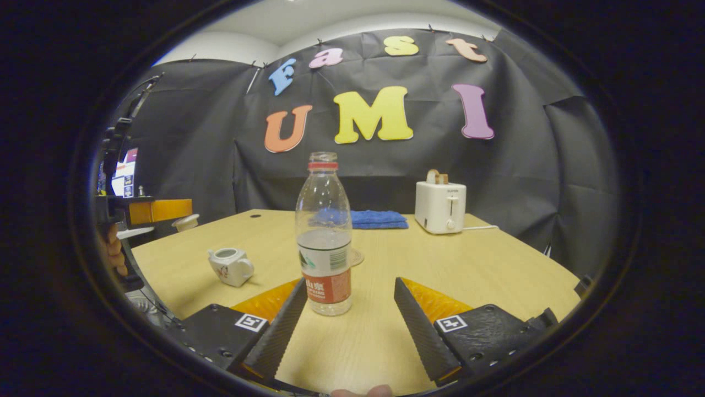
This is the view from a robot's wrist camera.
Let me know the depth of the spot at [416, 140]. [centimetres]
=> Approximately 65.7 cm.
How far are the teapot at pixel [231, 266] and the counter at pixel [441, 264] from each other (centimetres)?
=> I get 38.6 cm.
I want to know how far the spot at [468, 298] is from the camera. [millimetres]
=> It's about 187 mm away.
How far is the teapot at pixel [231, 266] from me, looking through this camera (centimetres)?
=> It's 21.2 cm away.
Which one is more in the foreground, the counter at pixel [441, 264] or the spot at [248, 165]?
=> the counter at pixel [441, 264]
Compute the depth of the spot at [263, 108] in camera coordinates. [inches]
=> Looks like 37.8 in.
